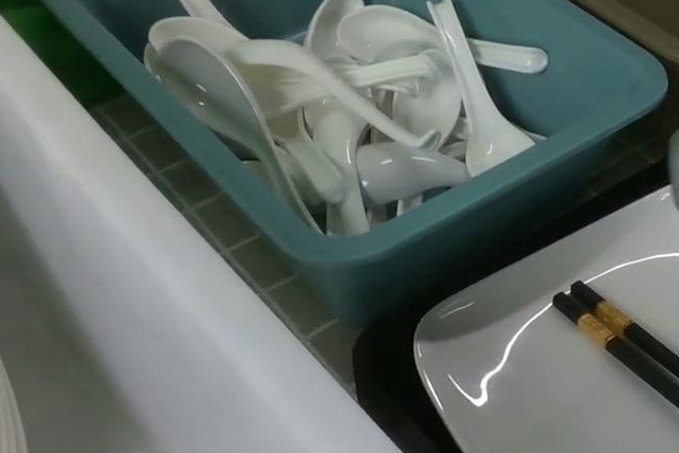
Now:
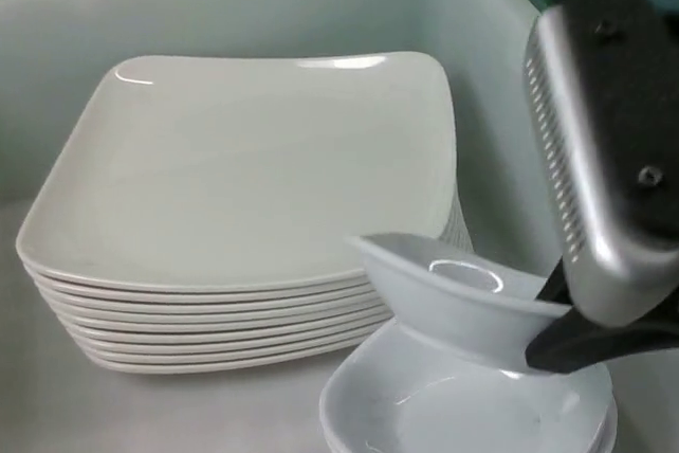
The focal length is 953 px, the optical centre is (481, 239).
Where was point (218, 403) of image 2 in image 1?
out of view
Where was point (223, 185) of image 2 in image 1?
out of view
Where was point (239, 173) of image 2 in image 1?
out of view
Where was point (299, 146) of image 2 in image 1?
out of view
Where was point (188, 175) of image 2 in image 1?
out of view
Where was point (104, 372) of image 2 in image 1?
out of view
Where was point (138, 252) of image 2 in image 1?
out of view
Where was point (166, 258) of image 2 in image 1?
out of view
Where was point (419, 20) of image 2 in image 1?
out of view
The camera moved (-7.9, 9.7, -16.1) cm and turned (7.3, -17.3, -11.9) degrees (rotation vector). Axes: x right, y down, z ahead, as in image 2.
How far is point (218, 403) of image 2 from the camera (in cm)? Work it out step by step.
Same point in image 1: out of view, so can't triangulate
Depth ≈ 54.7 cm
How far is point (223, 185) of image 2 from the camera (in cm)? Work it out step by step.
Same point in image 1: out of view, so can't triangulate
Depth ≈ 59.0 cm
